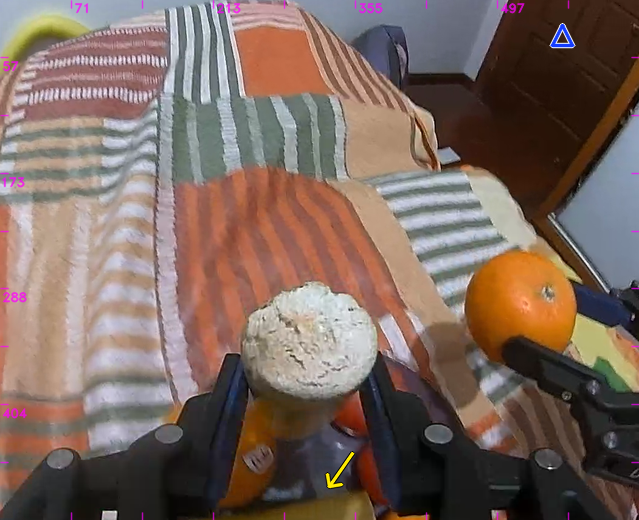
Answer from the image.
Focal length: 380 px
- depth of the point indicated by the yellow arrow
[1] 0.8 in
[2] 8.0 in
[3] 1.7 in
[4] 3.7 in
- [2] 8.0 in
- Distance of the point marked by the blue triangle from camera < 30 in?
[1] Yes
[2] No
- [2] No
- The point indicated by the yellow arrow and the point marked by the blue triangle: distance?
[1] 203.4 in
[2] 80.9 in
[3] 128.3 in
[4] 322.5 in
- [2] 80.9 in
